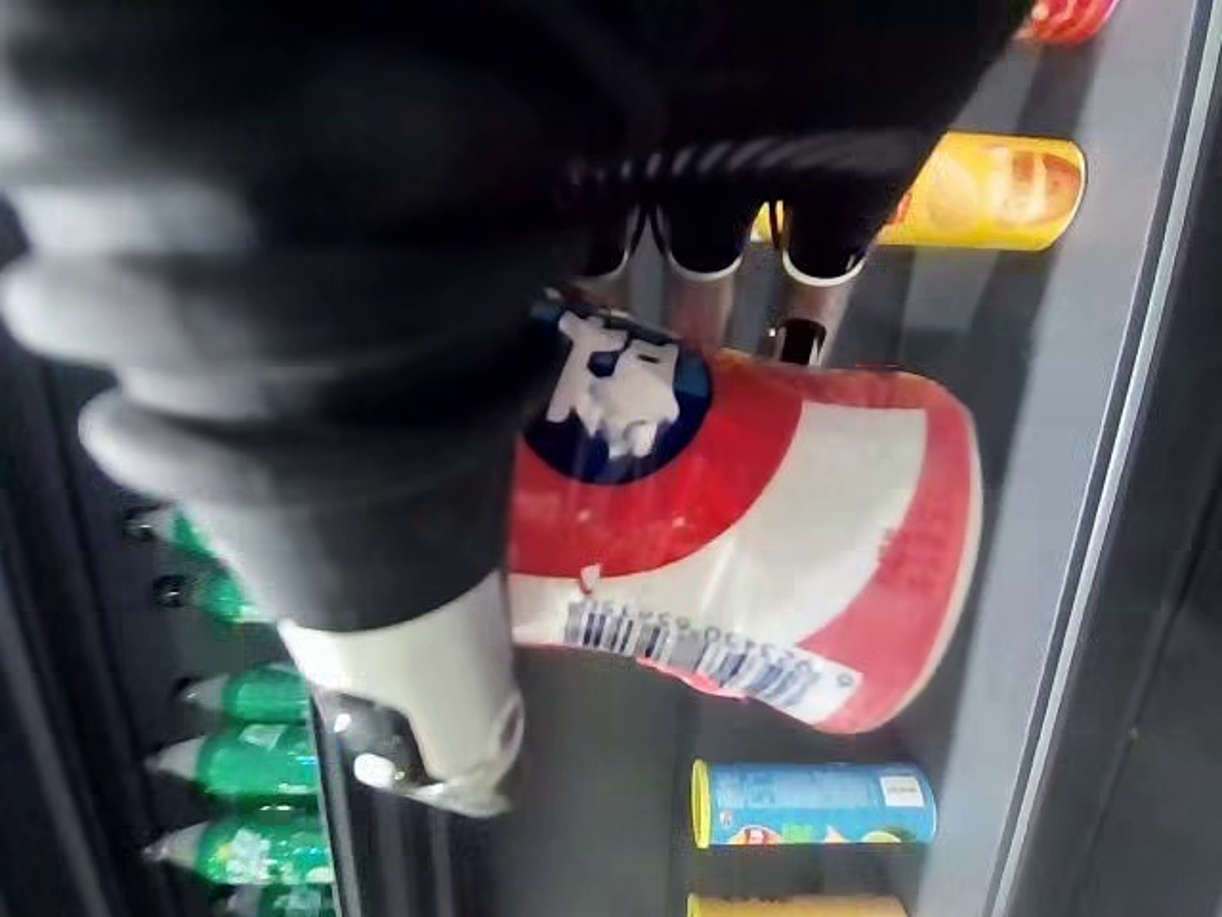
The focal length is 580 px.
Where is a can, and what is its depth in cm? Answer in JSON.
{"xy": [745, 803], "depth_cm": 50.6}
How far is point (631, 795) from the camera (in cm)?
70.8
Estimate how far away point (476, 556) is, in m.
0.069
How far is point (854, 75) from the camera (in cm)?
6.3
